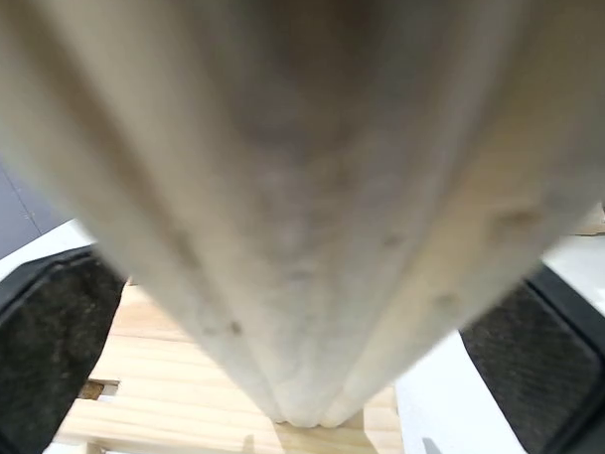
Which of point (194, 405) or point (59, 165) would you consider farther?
point (194, 405)

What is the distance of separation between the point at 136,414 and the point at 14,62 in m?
0.151

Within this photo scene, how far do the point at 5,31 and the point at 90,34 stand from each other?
0.027 metres

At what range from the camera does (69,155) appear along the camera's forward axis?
0.061 m

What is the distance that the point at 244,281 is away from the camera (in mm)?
60

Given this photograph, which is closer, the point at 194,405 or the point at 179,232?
the point at 179,232

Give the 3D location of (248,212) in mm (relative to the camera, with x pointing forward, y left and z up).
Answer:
(60, 11, 3)

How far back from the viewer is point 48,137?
6.1 centimetres

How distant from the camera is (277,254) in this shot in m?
0.060

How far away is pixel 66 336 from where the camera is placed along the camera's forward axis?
0.065 metres

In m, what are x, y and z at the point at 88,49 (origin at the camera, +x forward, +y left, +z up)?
(0.059, 0.041, 0.034)

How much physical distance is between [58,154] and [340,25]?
60mm

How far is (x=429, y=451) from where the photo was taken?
0.157m

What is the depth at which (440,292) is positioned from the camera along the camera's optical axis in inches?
2.14

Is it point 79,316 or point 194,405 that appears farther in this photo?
point 194,405

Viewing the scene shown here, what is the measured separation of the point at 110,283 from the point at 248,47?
65mm

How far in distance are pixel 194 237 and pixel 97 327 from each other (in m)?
0.036

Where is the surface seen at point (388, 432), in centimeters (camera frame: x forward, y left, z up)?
(11.7, -3.5, -8.3)

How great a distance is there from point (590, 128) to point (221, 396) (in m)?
0.154

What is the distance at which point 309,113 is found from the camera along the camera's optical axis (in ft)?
0.170

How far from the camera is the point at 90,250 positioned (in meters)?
0.072
